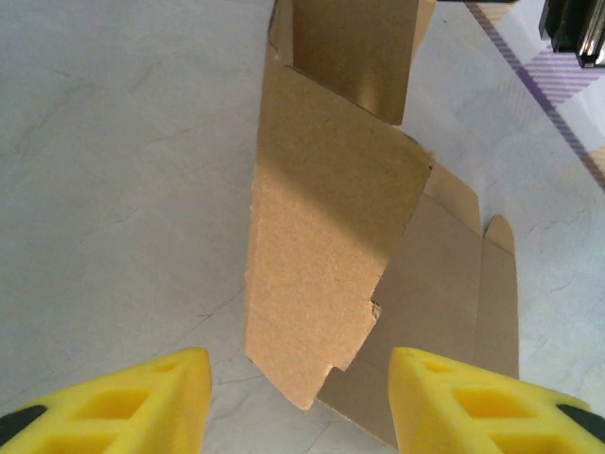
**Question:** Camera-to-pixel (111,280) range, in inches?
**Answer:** 8.4 in.

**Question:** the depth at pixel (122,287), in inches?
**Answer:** Somewhere near 8.4 in.

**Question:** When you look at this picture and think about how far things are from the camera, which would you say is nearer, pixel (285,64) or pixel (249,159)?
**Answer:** Pixel (285,64) is nearer the lens.

